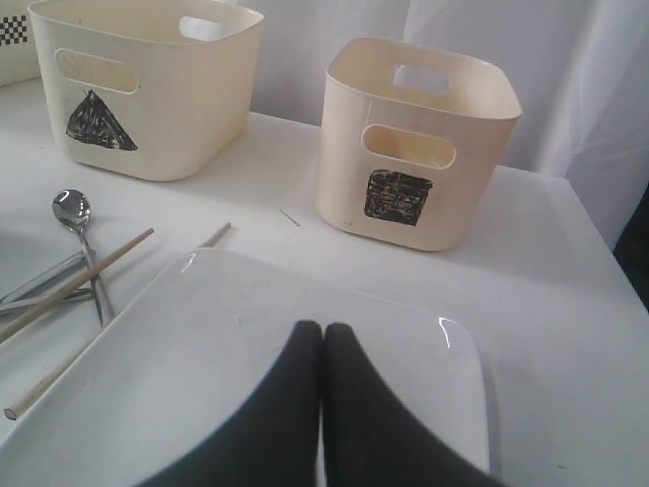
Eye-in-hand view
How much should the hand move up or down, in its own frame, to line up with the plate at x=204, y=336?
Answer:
Move 12.2 centimetres down.
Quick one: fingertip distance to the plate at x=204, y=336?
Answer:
Around 24.4 centimetres, I'd say.
